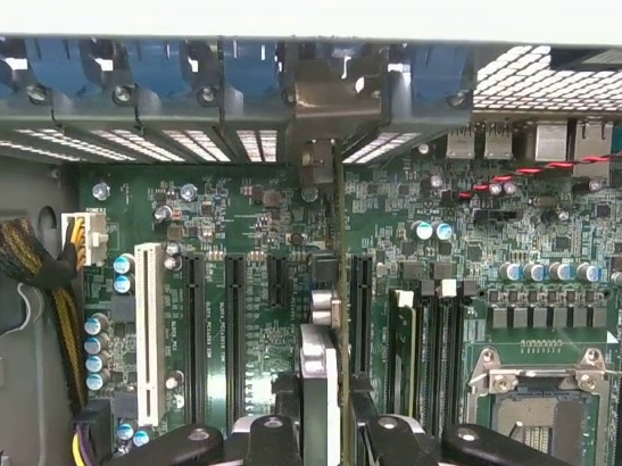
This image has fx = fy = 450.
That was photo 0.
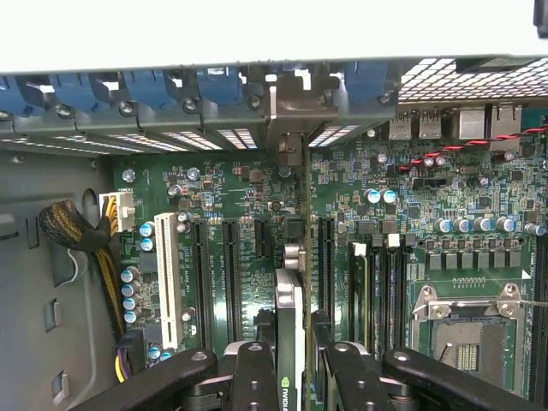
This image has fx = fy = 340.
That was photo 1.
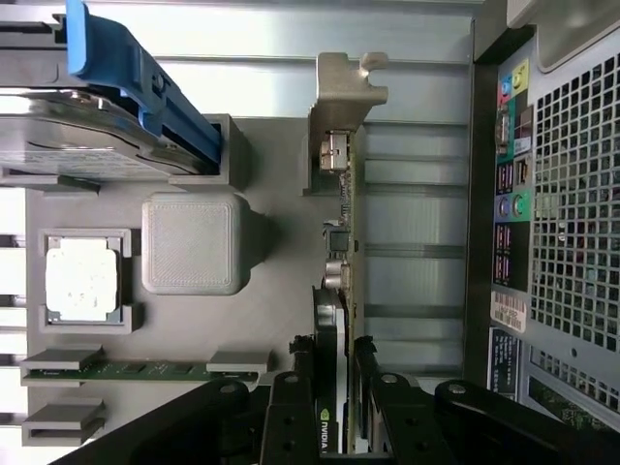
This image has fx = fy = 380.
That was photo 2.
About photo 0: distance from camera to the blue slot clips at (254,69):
9.8 cm
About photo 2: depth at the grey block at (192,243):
10.4 cm
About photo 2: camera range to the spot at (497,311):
22.7 cm
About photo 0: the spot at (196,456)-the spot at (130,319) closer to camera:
the spot at (196,456)
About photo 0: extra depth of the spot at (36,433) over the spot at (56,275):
2.8 cm
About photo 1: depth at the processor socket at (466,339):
22.5 cm
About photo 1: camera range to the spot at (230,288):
22.3 cm
